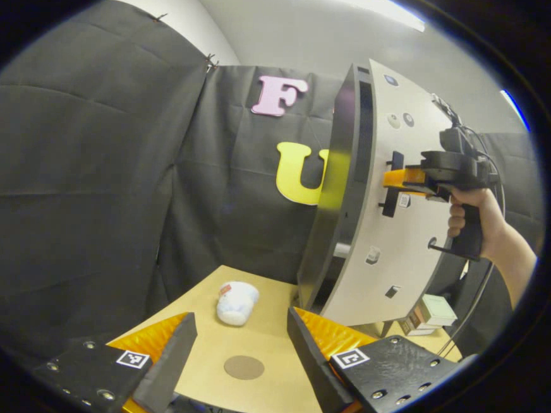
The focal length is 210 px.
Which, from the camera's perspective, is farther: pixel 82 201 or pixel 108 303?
pixel 108 303

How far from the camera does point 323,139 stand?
3.139 ft

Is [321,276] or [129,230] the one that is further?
[129,230]

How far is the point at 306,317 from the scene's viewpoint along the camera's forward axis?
12.9 cm

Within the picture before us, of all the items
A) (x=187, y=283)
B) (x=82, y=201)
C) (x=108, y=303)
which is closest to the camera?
(x=82, y=201)

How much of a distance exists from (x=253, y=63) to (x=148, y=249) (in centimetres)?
253.5

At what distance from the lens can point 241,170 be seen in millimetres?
961

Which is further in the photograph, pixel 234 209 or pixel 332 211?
pixel 234 209

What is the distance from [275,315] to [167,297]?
0.778m

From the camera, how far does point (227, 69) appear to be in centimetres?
96.6

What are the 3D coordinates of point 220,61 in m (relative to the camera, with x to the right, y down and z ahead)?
(-0.320, -1.167, 1.030)

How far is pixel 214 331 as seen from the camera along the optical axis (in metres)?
0.457

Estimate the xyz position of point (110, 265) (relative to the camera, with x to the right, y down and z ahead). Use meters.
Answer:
(-0.691, 0.289, 0.608)

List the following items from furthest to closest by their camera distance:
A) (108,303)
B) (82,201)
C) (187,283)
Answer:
(187,283)
(108,303)
(82,201)

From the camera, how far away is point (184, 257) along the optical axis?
37.92 inches

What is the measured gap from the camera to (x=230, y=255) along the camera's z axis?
984 millimetres

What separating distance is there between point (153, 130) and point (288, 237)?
0.856m

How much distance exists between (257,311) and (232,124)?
3.261 ft

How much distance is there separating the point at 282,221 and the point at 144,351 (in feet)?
2.935

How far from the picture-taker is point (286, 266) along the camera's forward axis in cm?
96.6

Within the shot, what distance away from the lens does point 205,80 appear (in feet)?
3.118

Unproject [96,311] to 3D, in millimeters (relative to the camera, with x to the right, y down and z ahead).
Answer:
(-764, 540, 504)

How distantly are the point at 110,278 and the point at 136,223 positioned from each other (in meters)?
0.326
